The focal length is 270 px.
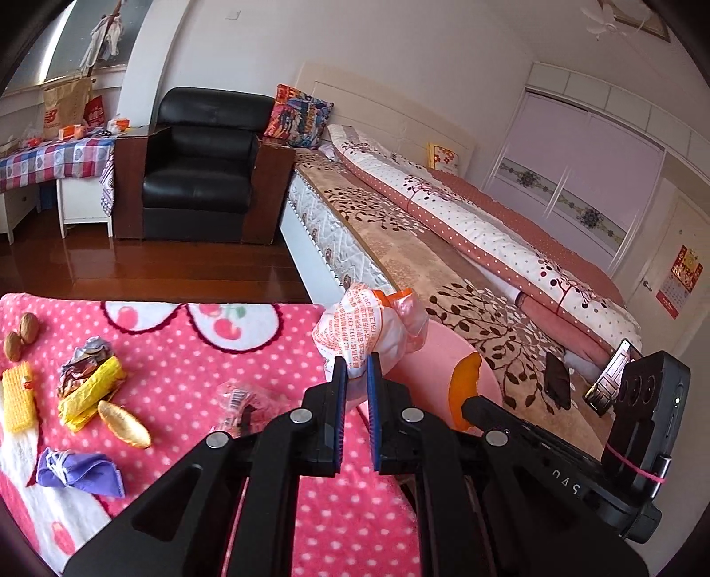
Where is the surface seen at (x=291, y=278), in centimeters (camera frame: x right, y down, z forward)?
(-30.3, -6.3, 126.4)

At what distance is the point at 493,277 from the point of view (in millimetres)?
675

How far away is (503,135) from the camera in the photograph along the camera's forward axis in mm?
2320

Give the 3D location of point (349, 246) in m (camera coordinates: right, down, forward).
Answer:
(-0.019, -0.132, 0.783)

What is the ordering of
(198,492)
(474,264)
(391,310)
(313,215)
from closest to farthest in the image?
(198,492) < (391,310) < (474,264) < (313,215)

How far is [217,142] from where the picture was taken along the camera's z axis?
125.5cm

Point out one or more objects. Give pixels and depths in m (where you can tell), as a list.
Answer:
- pink bin (437, 359): 0.431 m
- dark phone (557, 381): 0.404 m
- pink dotted blanket (199, 355): 0.260 m
- checked cloth (53, 160)
- clear wrapper (239, 395)
- bed (443, 248): 0.764 m

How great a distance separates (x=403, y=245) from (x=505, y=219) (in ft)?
3.439

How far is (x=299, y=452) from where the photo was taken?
0.068 metres

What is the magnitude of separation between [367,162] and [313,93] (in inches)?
31.67

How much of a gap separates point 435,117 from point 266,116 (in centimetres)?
138.5

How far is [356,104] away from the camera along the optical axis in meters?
1.583

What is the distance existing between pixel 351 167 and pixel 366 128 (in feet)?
2.470

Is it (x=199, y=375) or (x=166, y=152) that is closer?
(x=199, y=375)

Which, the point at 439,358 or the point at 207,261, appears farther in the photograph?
the point at 207,261

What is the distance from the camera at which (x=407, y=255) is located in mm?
653

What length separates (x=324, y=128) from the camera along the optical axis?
1.545 m

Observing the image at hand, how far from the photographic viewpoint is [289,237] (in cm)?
127.2
